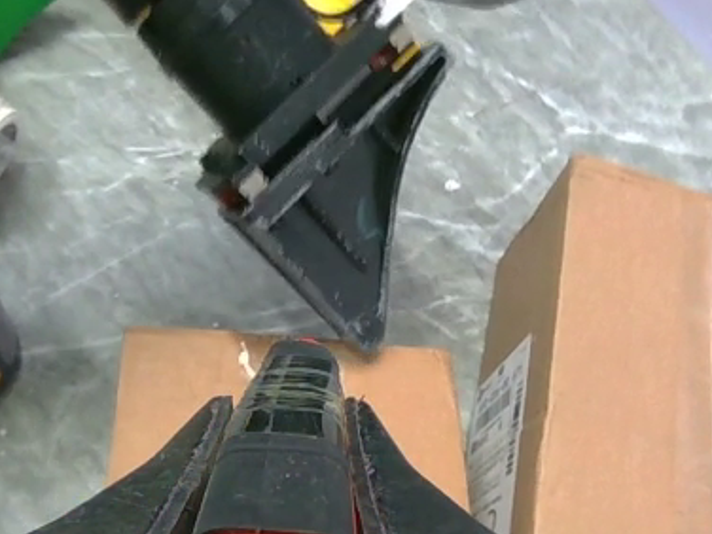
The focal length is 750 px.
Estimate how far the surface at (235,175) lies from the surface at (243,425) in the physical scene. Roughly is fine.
17 cm.
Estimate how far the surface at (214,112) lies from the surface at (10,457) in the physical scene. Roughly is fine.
21 cm.
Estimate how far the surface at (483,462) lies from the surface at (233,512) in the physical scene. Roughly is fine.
31 cm.
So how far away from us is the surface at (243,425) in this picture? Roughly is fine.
12 cm.
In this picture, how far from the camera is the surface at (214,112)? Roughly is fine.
29 cm.
